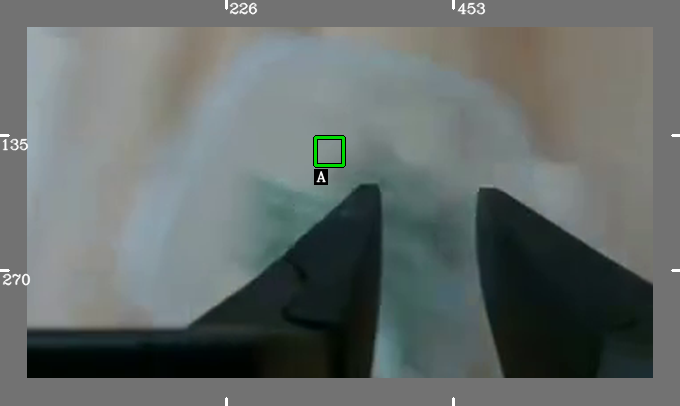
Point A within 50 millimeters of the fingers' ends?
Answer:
no
